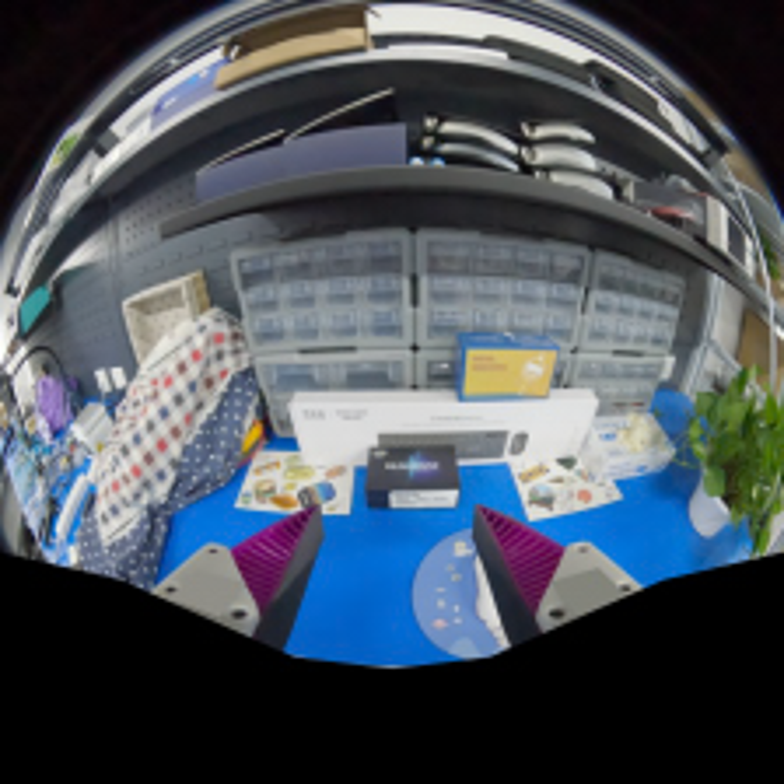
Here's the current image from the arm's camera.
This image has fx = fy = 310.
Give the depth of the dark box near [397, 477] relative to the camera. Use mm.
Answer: 451 mm
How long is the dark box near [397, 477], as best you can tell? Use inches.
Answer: 5.3 in
